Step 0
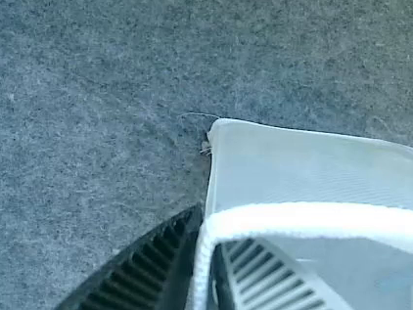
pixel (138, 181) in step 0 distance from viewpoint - 28.4 cm
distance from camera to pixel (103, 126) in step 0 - 28.6 cm
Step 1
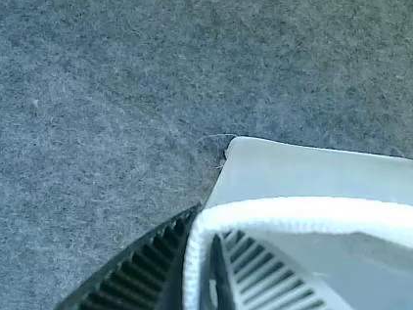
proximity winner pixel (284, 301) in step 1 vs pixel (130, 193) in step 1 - pixel (284, 301) in step 1
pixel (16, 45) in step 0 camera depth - 28.5 cm
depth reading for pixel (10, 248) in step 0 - 27.2 cm
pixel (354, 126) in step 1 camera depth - 31.6 cm
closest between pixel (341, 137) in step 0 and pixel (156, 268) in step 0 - pixel (156, 268) in step 0
